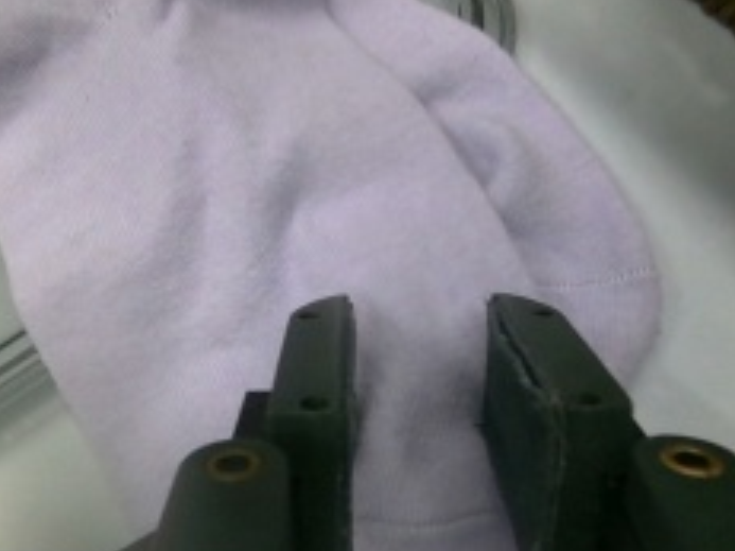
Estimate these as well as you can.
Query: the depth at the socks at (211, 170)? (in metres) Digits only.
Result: 0.106
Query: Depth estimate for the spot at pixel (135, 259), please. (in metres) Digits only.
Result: 0.100
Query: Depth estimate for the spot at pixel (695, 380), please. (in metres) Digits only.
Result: 0.118
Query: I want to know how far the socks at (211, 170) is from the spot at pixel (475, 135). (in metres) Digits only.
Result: 0.043
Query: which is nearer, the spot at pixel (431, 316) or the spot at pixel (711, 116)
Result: spot at pixel (431, 316)
